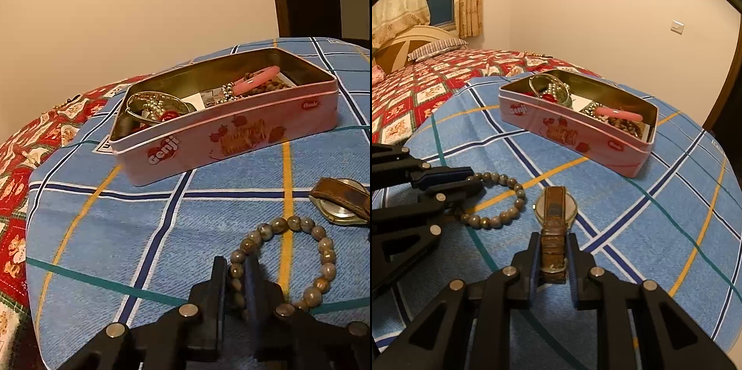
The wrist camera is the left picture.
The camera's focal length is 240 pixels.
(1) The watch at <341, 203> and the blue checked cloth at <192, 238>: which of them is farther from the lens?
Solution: The blue checked cloth is further.
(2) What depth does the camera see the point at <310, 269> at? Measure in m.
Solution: I'd estimate 0.105 m.
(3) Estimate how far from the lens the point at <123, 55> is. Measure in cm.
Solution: Around 131.6 cm.
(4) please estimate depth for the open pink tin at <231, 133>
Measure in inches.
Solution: About 7.0 in from the camera.
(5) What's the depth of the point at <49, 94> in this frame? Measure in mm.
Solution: Maybe 1549 mm.
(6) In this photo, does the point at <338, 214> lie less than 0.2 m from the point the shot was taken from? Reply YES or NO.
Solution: YES
